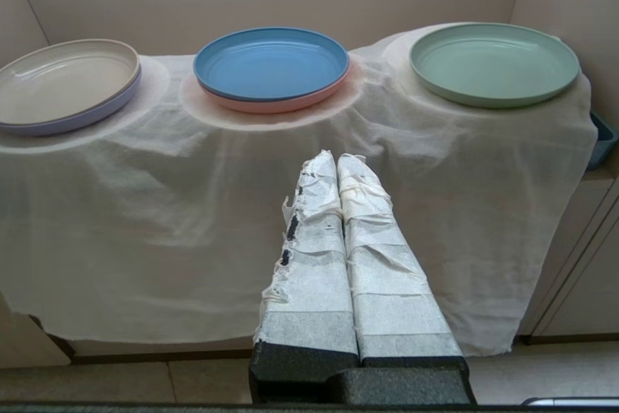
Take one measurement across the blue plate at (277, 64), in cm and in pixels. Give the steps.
True size ≈ 19.4 cm
Edges: (194, 64), (348, 64)
Size in the image = 348 - 194 = 154 px
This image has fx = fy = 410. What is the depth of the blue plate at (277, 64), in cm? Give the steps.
Depth = focal length × true size / size in the image = 410 × 19.4 / 154 = 51.6 cm
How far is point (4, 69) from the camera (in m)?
0.524
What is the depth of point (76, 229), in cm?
43.9
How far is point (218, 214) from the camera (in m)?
0.448
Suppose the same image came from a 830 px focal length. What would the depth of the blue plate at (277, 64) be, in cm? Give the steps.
Depth = focal length × true size / size in the image = 830 × 19.4 / 154 = 104.6 cm
